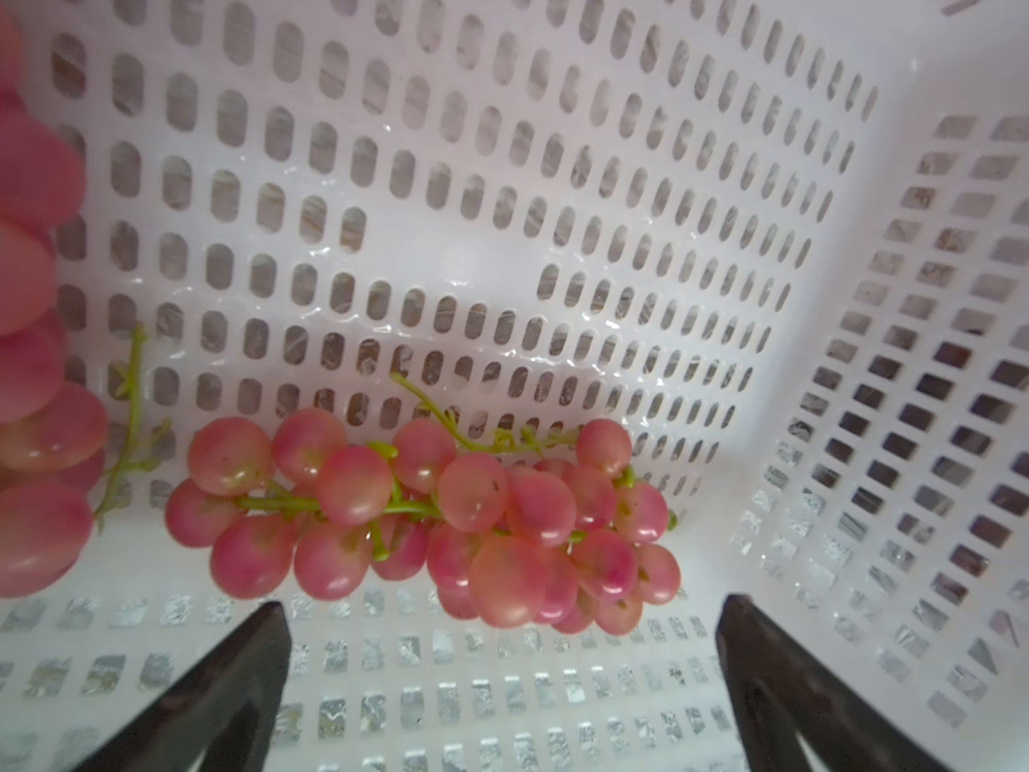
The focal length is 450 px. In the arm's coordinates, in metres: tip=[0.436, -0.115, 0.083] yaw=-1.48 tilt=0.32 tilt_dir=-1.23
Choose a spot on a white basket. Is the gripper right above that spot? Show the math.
White basket: pixel (562, 182)
Going straight down, the gripper lands at: (490, 574)
Offset right in the image ≈ 0.036 m
Offset up in the image ≈ 0.079 m
Image right, in the arm's axes = (cos(yaw), sin(yaw)) = (cos(-1.48), sin(-1.48)) = (0.091, -0.996)
Image up, in the arm's axes = (-sin(yaw), cos(yaw)) = (0.996, 0.091)
Move = offset right · image right + offset up · image up = 0.036 · (0.091, -0.996) + 0.079 · (0.996, 0.091) = (0.082, -0.029) m
Goal = tip + move = (0.436, -0.115) + (0.082, -0.029) = (0.518, -0.144) m
Length of the move = √(0.082² + (-0.029)²) = 0.087 m
Lined up (within 0.02 m)? 0.087 ≥ 0.02, so no
